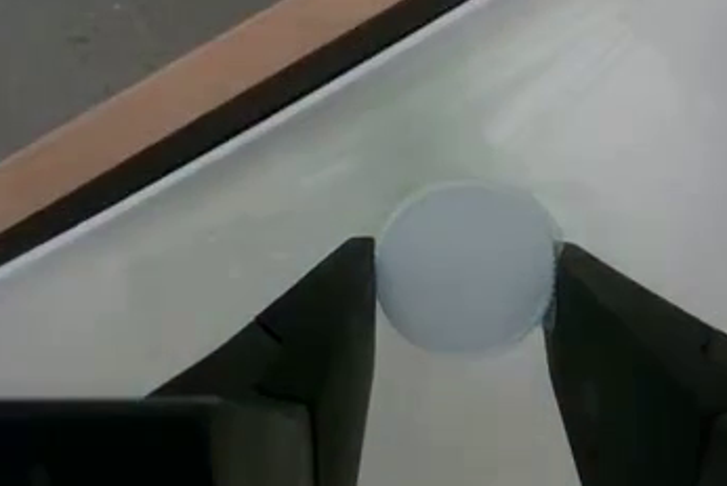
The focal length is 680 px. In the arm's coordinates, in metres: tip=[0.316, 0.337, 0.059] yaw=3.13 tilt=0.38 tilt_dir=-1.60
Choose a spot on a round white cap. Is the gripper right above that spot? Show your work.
Round white cap: pixel (459, 264)
Where the gripper would land: (466, 277)
Gap right in the image ≈ -0.002 m
Gap up in the image ≈ 0.004 m
Image right, in the arm's axes = (cos(yaw), sin(yaw)) = (cos(3.13), sin(3.13)) = (-1.000, 0.012)
Image up, in the arm's axes = (-sin(yaw), cos(yaw)) = (-0.012, -1.000)
Move = gap right * image right + gap up * image up = -0.002 * (-1.000, 0.012) + 0.004 * (-0.012, -1.000) = (0.002, -0.004) m
New position = tip + move = (0.316, 0.337) + (0.002, -0.004) = (0.318, 0.333) m
Distance to move = sqrt(0.002^2 + (-0.004)^2) = 0.004 m
Lined up (within 0.02 m)? 0.004 < 0.02, so yes
